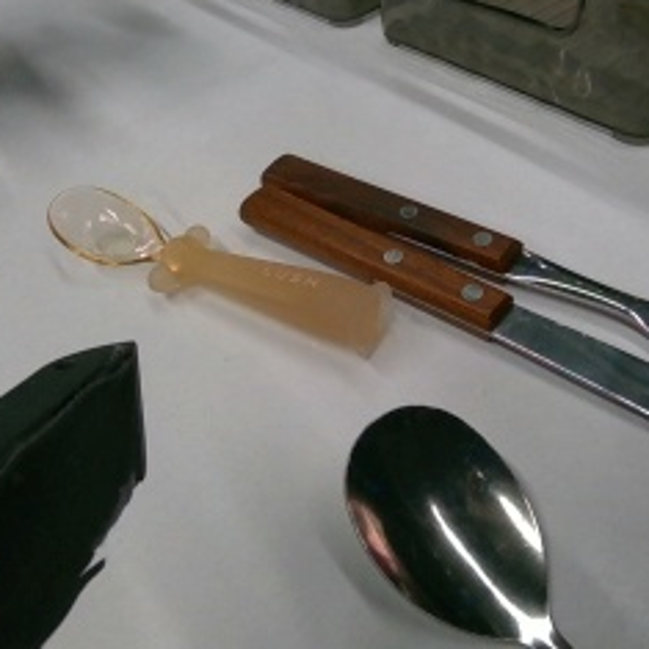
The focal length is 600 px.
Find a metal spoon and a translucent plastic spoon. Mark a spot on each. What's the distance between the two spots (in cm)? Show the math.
Metal spoon: at (437, 504), depth ≈ 12.1 cm
Translucent plastic spoon: at (335, 307), depth ≈ 16.4 cm
Gap in the image plane ≈ 4.6 cm
Depth gap = 16.4 − 12.1 = 4.3 cm
Straight-line distance = √(gap in the image plane² + depth gap²) = √(4.6² + 4.3²) = 6.3 cm
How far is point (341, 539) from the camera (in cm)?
13.4
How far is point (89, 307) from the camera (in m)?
0.20
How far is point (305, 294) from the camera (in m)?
0.17
